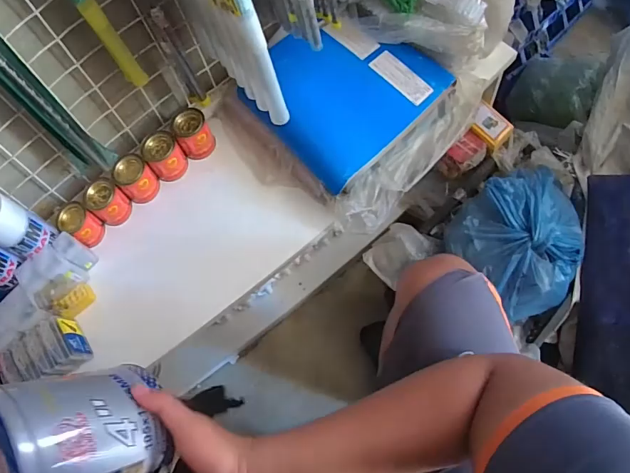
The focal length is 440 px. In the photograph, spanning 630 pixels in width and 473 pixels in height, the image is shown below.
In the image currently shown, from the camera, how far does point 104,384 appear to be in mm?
323

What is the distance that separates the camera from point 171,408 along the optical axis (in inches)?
13.20

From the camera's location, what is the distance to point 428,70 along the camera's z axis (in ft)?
2.11

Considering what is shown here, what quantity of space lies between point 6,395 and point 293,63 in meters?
0.57

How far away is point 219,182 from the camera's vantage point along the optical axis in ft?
2.21

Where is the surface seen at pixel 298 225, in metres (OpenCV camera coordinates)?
(-0.024, -0.015, 0.643)

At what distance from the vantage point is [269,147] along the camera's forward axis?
0.66 m

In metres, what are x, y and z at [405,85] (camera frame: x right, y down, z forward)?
(0.149, -0.224, 0.637)

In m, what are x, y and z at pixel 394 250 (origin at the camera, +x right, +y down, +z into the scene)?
(0.138, 0.024, 0.751)

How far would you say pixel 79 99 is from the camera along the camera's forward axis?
0.52m

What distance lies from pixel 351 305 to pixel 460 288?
0.53 meters

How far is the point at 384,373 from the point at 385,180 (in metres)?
0.27

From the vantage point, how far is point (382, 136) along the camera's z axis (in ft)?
2.01

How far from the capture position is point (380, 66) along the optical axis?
640mm

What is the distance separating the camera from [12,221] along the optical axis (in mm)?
468
